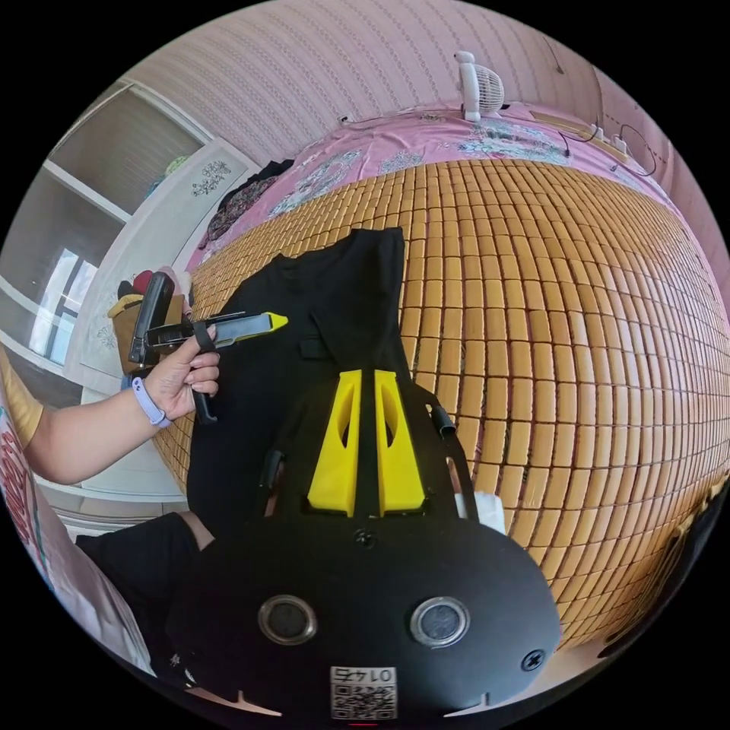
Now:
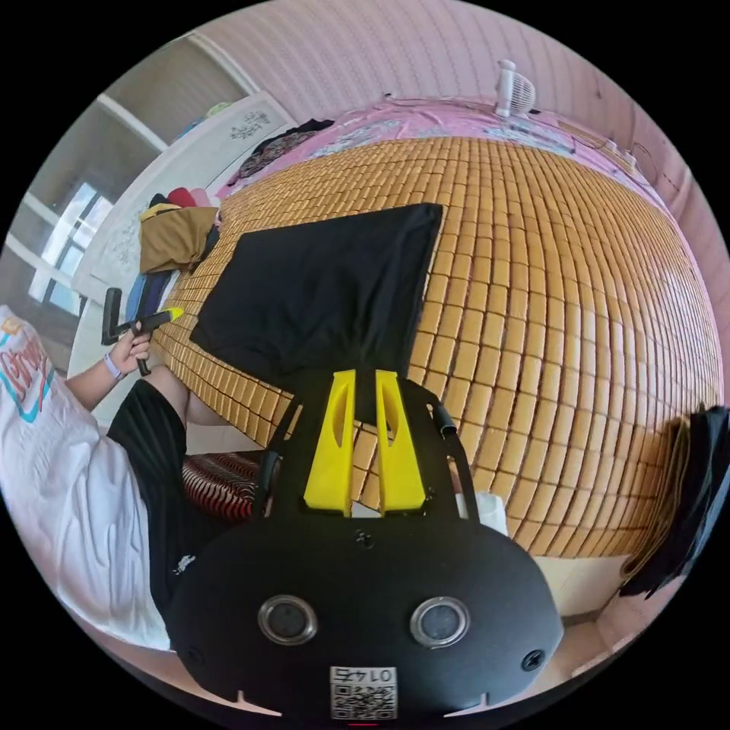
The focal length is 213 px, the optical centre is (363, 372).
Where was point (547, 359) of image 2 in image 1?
[554, 543]
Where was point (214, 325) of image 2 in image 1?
[203, 462]
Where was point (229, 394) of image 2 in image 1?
hidden
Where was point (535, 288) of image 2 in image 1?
[560, 457]
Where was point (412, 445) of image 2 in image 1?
on the gripper
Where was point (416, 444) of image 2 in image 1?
on the gripper
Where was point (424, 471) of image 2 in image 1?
on the gripper
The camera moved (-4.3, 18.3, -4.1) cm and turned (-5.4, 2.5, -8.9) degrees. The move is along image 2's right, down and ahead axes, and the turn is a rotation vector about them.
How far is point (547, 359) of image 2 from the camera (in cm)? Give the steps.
Same point in image 1: (554, 543)
Lens distortion: too large to triangulate
Depth by eye ≈ 16.9 cm
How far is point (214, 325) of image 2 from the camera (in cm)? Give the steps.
Same point in image 1: (203, 462)
Lens distortion: too large to triangulate
Depth by eye ≈ 36.0 cm
